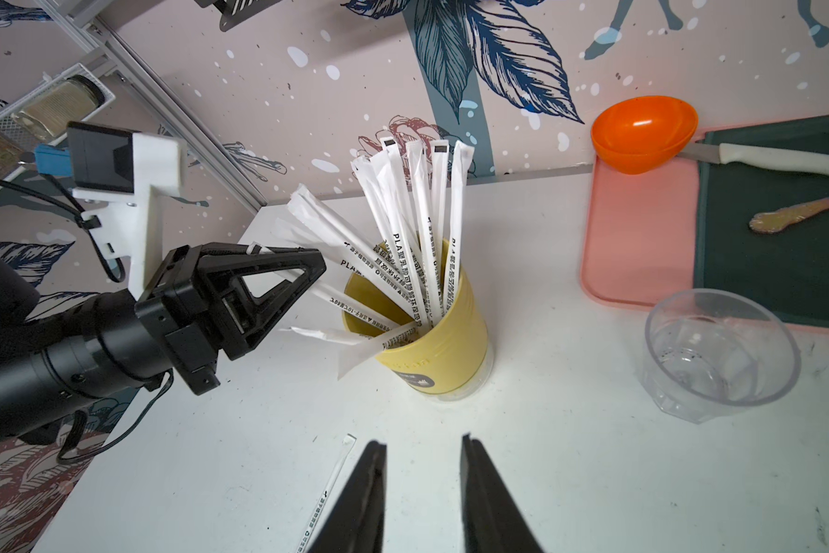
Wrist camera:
For alignment with the yellow cup, what lateral step should the arm take?
Right: 1.7 cm.
remaining gripper advance to the yellow cup?
14.9 cm.
